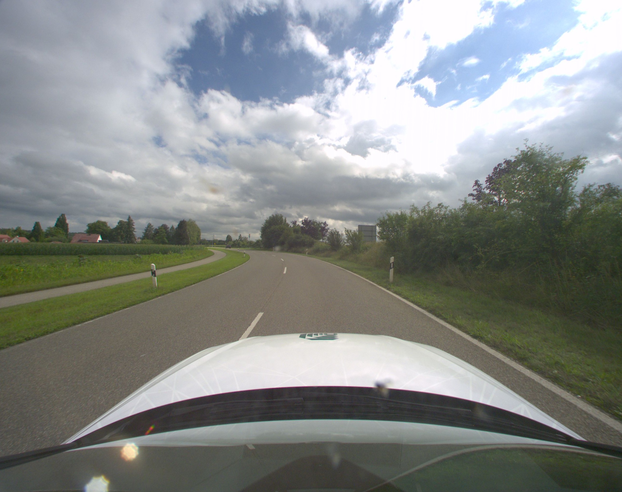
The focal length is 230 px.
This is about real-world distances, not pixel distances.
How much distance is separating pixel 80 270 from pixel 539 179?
21.6 meters

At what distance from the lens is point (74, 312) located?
5.85 m

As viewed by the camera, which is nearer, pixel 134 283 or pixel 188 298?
pixel 188 298

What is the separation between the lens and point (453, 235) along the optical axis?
9171mm

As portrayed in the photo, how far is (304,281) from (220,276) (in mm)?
5563

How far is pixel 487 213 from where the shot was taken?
9.13 m

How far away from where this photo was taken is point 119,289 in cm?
948

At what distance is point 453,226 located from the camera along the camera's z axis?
9.89 meters

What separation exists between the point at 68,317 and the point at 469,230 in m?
12.3

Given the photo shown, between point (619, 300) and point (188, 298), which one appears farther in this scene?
point (188, 298)

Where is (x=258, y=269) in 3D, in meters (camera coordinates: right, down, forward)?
(-4.01, 1.71, 16.37)

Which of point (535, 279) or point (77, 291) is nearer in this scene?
point (535, 279)

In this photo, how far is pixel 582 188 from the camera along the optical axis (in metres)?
6.66

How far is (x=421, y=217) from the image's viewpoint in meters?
12.9

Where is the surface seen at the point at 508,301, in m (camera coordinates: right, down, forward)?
(5.09, 1.47, 6.14)

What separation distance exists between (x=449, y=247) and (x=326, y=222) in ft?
148

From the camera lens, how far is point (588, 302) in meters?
4.53

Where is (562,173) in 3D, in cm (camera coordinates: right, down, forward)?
(691, -197, 650)

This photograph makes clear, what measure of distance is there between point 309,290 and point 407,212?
11210mm

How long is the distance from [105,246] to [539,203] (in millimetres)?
66584

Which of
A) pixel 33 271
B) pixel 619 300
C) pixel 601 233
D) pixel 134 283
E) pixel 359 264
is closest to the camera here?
pixel 619 300

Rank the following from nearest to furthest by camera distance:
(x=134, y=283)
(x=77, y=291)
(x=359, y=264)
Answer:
1. (x=77, y=291)
2. (x=134, y=283)
3. (x=359, y=264)

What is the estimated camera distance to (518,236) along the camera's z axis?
724 centimetres
